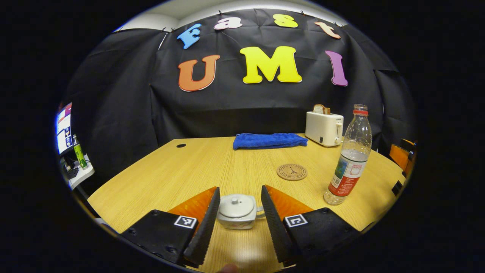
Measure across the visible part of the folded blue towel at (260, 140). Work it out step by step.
Physical size ≈ 34.7 cm
Edge pixels: (233, 141), (308, 139)
Apparent size = √((308 − 233)² + (141 − 139)²) = 75 px
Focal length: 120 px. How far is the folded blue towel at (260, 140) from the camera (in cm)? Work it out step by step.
Distance from the camera = focal length × physical size ÷ apparent size = 120 × 34.7 ÷ 75 = 55.5 cm
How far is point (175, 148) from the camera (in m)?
0.574
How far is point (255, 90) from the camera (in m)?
0.626
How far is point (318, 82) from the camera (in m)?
0.532
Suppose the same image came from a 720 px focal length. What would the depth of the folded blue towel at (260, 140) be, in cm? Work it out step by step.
Distance from the camera = focal length × physical size ÷ apparent size = 720 × 34.7 ÷ 75 = 333.1 cm
